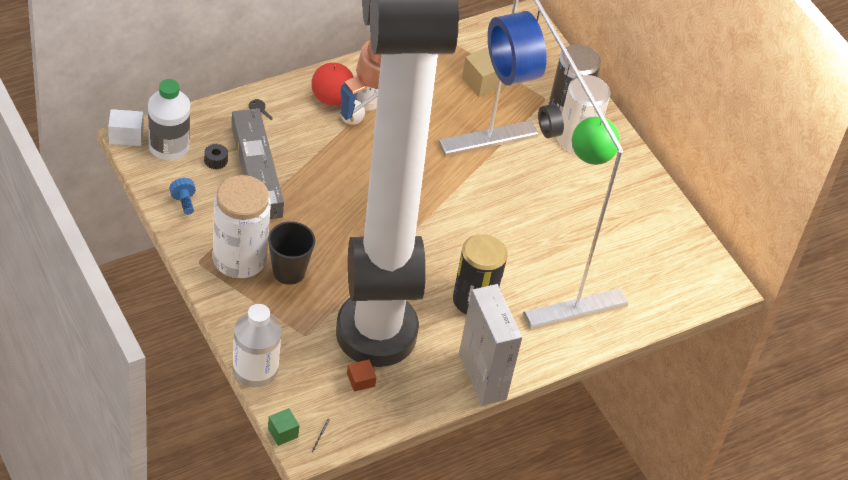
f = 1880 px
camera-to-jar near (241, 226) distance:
8.8 ft
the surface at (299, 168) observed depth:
9.6 ft
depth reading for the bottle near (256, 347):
8.5 ft
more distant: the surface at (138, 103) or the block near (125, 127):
the surface at (138, 103)
